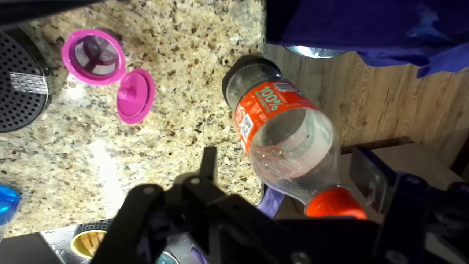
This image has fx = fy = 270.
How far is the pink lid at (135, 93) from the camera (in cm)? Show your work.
True span ≈ 5.1 cm
Opposite edges: (128, 123), (142, 69)
Span in pixels = √((142 - 128)² + (123 - 69)²) = 56 px
Depth = focal length × true span / span in pixels = 270 × 5.1 / 56 = 24.6 cm
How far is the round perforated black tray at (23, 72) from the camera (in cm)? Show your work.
True span ≈ 9.3 cm
Opposite edges: (24, 34), (24, 126)
Span in pixels = 126 - 34 = 92 px
Depth = focal length × true span / span in pixels = 270 × 9.3 / 92 = 27.3 cm
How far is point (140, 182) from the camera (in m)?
0.400
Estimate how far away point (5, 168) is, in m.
0.346
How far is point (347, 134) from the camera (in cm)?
166.8
